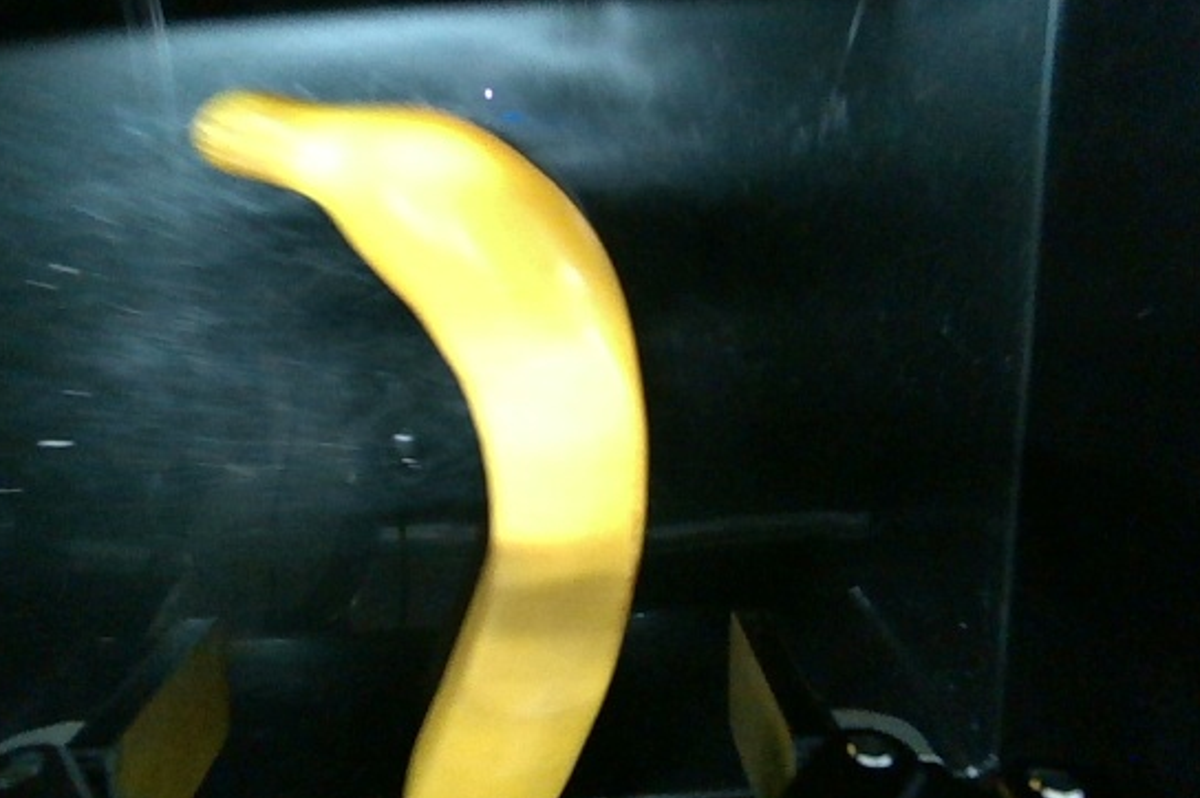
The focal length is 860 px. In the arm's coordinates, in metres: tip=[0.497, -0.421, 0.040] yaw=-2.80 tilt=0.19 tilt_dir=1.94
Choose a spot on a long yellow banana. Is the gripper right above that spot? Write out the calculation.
Long yellow banana: at (497, 263)
Going straight down, the gripper lands at: (485, 595)
Error right in the image ≈ 0.004 m
Error up in the image ≈ 0.069 m
Image right, in the arm's axes = (cos(yaw), sin(yaw)) = (cos(-2.80), sin(-2.80)) = (-0.942, -0.335)
Image up, in the arm's axes = (-sin(yaw), cos(yaw)) = (0.335, -0.942)
Move = error right × image right + error up × image up = 0.004 × (-0.942, -0.335) + 0.069 × (0.335, -0.942) = (0.019, -0.066) m
Target = tip + move = (0.497, -0.421) + (0.019, -0.066) = (0.516, -0.487) m
Length of the move = √(0.019² + (-0.066)²) = 0.069 m
Lined up (within 0.02 m)? 0.069 ≥ 0.02, so no
